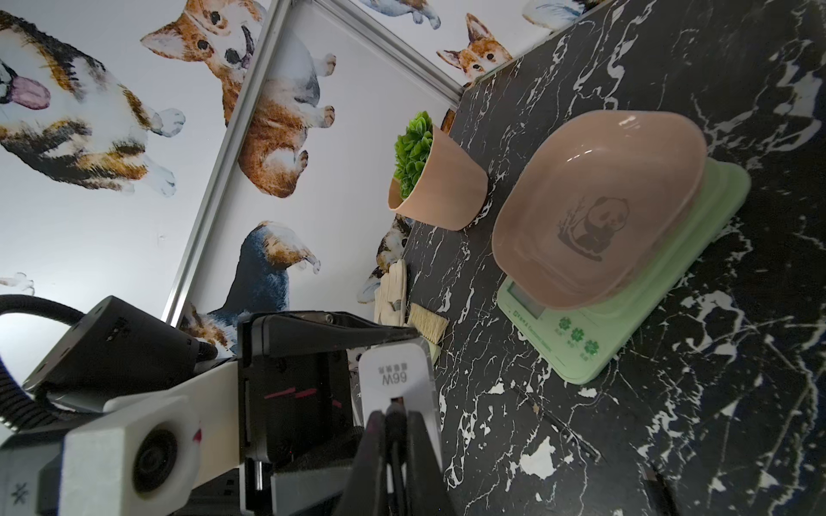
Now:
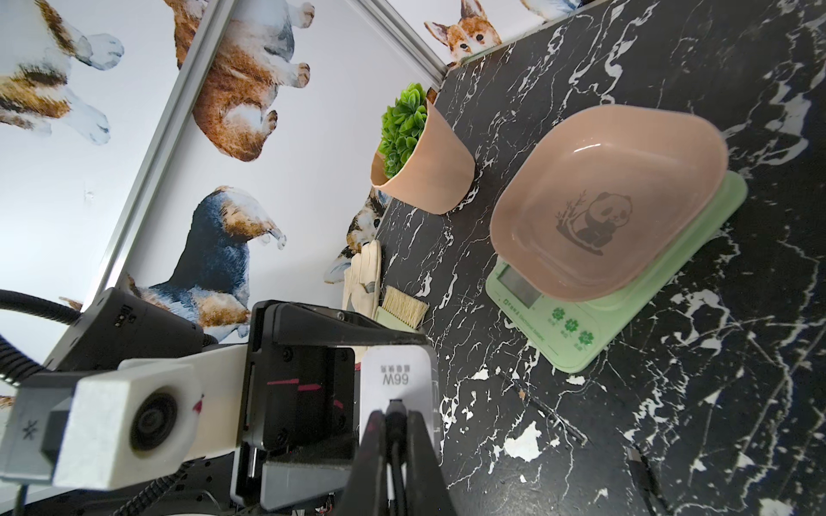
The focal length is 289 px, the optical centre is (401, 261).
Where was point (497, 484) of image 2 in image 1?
[514, 502]
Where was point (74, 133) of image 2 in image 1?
[150, 190]
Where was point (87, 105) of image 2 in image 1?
[159, 166]
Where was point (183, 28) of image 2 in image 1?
[229, 93]
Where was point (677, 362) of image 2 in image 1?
[690, 370]
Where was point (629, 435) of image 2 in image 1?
[643, 451]
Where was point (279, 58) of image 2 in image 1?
[307, 105]
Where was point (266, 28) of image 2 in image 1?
[296, 81]
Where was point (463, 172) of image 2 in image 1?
[475, 187]
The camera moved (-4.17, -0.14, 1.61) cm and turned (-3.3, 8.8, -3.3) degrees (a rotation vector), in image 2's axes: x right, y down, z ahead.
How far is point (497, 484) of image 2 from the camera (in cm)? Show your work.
Same point in image 1: (514, 502)
Lens distortion: small, but non-square pixels can throw off triangulation
Estimated depth ≈ 27.7 cm
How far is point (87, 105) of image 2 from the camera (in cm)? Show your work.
Same point in image 1: (159, 166)
Lens distortion: small, but non-square pixels can throw off triangulation
Estimated depth ≈ 45.8 cm
